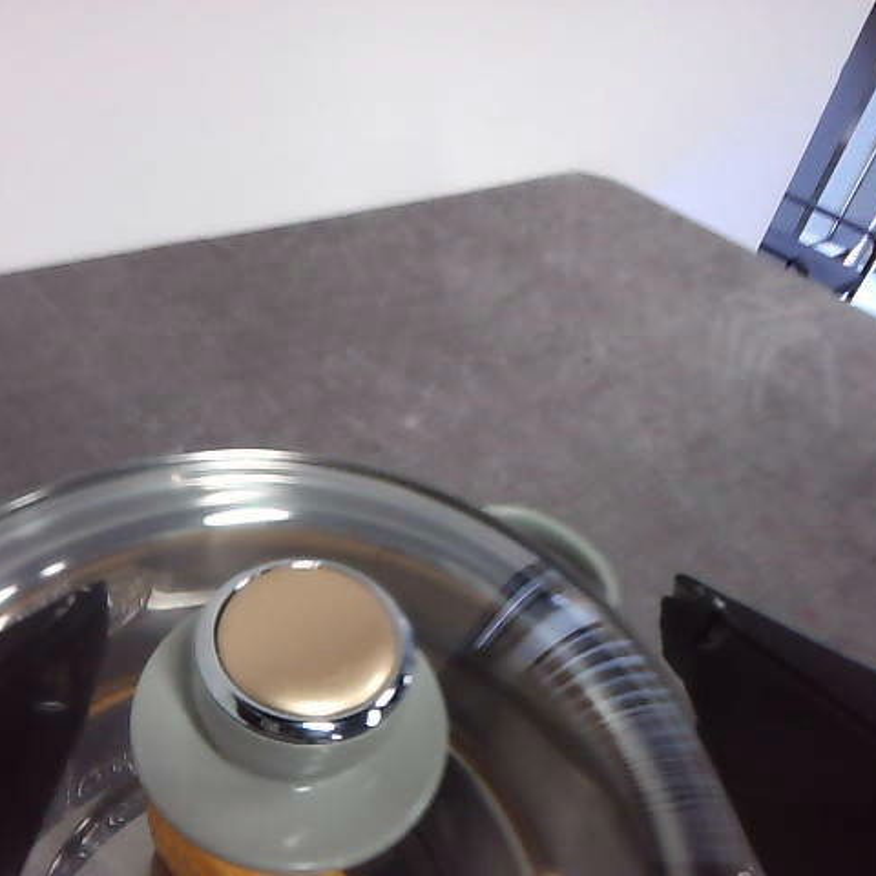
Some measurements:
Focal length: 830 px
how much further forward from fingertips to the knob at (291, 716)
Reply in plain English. The approach depth from the fingertips to the knob at (291, 716) is about 0.8 in.
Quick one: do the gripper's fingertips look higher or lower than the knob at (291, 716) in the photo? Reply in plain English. The gripper's fingertips are higher in the photo.
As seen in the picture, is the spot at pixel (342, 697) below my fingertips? Yes.
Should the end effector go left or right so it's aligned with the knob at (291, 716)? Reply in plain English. The knob at (291, 716) is positioned to the gripper's left.
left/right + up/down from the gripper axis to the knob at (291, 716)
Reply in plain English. In the gripper's frame, pointing the fingers straight at the knob at (291, 716) calls for a shift of 0.8 in to the left and 1.5 in down.
